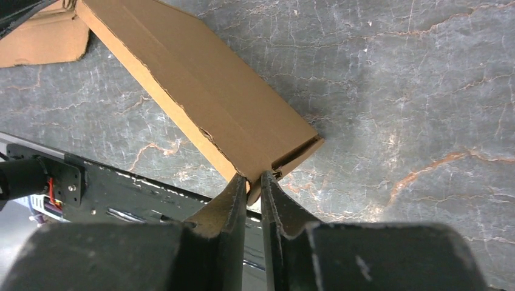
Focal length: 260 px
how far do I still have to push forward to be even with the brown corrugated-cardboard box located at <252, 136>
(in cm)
3.0
